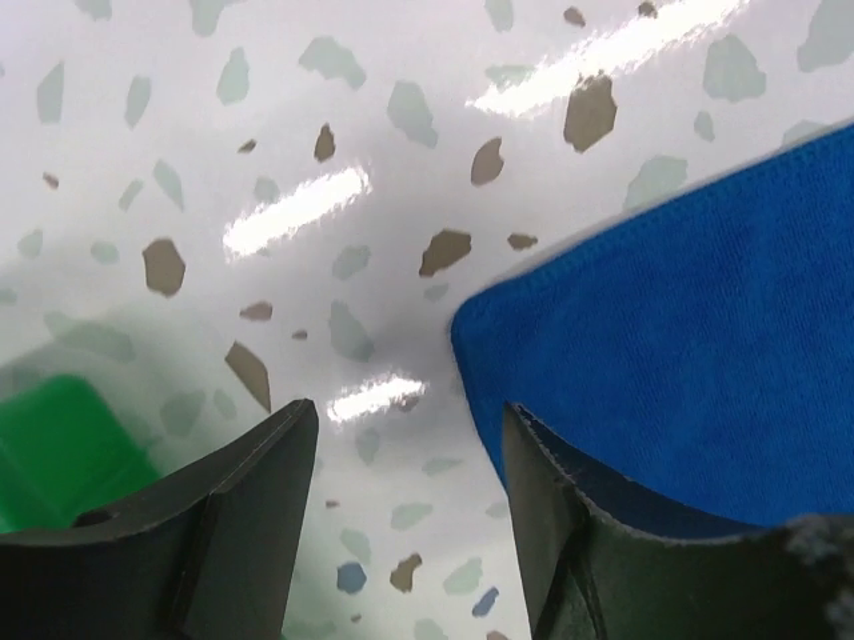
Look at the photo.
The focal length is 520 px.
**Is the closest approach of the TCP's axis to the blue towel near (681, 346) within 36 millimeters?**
no

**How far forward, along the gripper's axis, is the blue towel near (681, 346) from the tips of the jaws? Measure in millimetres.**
24 millimeters

